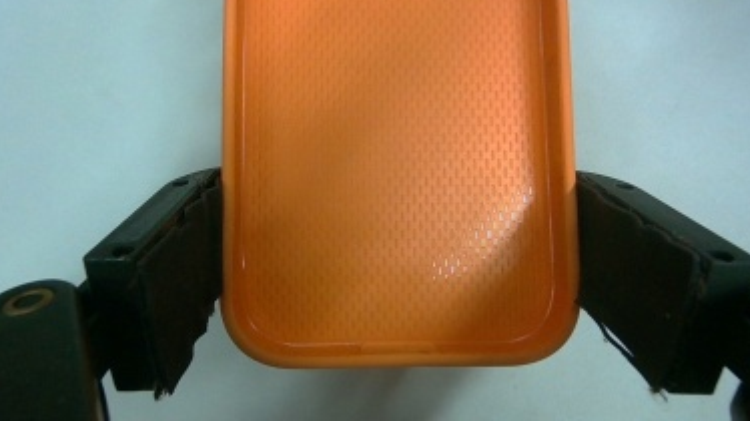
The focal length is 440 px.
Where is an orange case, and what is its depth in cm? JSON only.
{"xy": [398, 165], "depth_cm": 9.2}
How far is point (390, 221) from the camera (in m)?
0.091
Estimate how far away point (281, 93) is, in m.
0.093
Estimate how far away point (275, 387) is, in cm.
13.5
